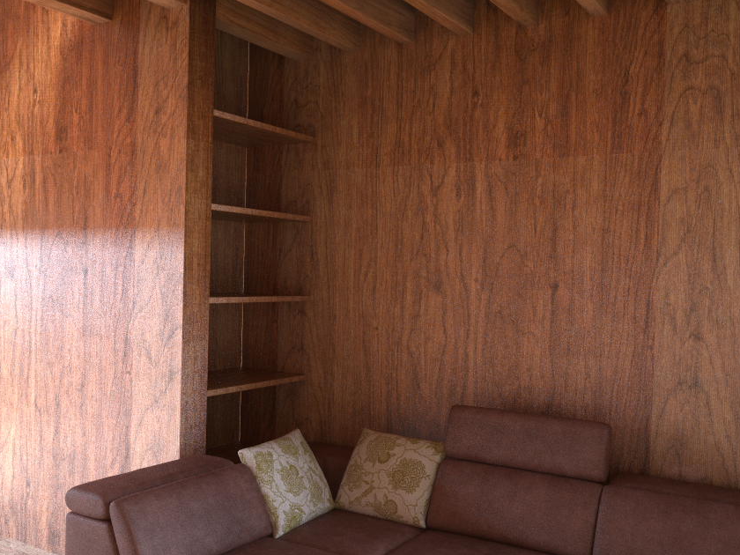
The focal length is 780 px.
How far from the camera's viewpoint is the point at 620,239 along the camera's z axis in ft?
9.80

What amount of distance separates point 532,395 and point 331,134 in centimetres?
151

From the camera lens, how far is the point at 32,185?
138 inches

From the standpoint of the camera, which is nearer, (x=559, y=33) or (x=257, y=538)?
(x=257, y=538)

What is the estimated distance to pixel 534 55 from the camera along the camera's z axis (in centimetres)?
317

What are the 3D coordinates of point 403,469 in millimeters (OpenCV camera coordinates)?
(130, 757, 3071)

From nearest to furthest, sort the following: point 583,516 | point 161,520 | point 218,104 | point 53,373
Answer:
point 161,520, point 583,516, point 53,373, point 218,104

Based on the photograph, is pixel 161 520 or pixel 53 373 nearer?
pixel 161 520

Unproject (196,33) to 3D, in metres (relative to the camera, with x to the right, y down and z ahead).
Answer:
(-0.68, -0.95, 3.05)

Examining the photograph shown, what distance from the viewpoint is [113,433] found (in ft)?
10.6

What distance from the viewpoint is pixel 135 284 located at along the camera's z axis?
10.4 feet

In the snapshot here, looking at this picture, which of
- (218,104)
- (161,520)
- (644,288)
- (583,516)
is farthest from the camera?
(218,104)

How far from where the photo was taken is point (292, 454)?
10.0 feet

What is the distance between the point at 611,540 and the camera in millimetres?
2626

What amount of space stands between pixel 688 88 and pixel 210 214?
1870 millimetres

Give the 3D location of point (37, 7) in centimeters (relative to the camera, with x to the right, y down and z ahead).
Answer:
(-149, -121, 350)

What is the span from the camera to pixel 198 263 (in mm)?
3088

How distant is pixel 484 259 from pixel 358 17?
3.63 ft

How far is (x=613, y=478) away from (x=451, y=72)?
1775 mm

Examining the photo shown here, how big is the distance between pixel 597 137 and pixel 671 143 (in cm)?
27

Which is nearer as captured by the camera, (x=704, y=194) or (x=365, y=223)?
(x=704, y=194)

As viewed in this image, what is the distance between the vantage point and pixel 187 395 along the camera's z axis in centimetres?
305

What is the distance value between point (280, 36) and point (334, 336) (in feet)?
4.56
